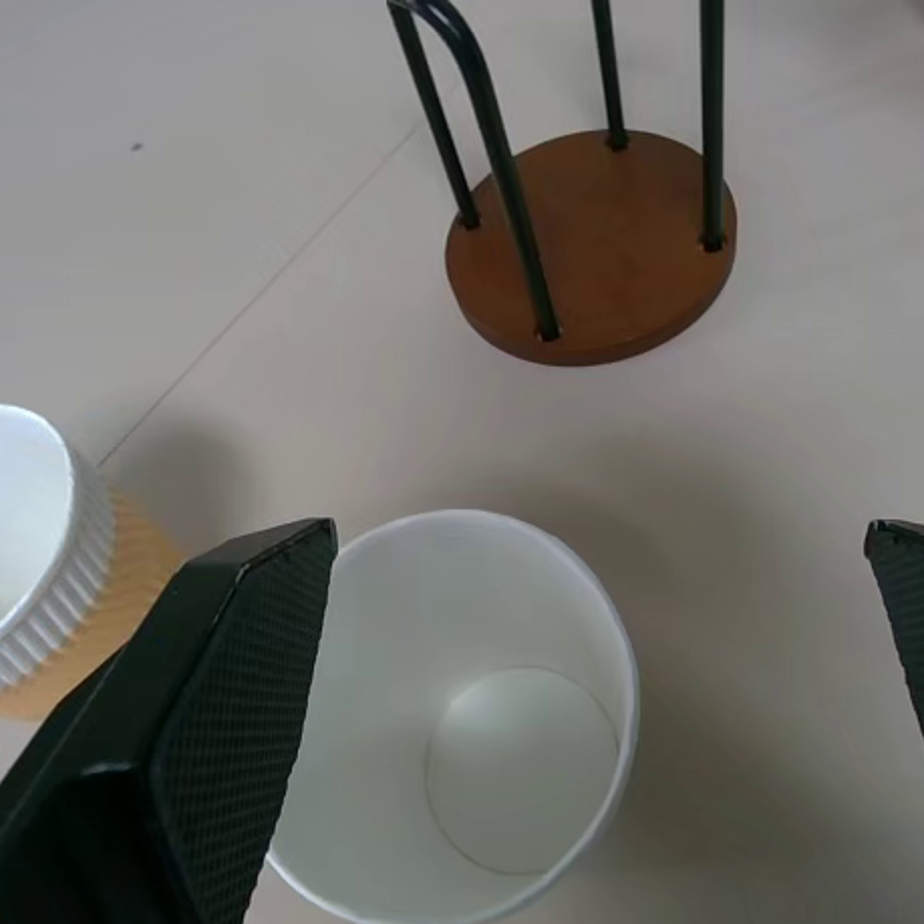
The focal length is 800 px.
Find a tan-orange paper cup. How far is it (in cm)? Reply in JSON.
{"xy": [25, 612], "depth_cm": 18.3}
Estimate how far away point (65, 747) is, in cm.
5.8
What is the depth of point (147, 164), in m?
0.392
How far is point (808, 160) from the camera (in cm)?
29.2
